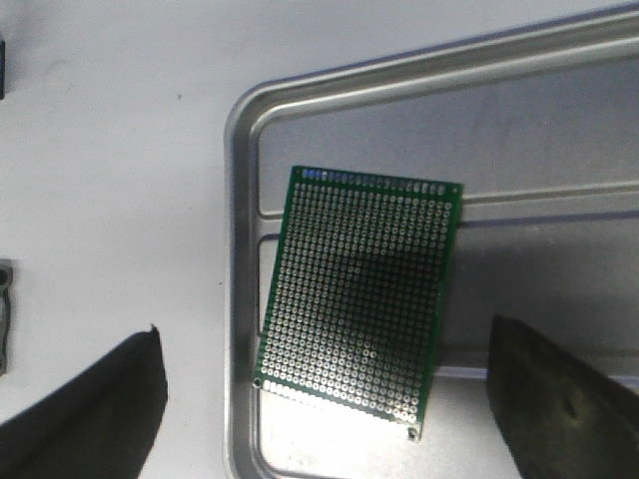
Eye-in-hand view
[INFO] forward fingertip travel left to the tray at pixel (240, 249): 70 mm
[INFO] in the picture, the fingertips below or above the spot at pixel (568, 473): Above
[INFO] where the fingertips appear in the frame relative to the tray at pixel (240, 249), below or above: Below
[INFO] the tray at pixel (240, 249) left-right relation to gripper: Left
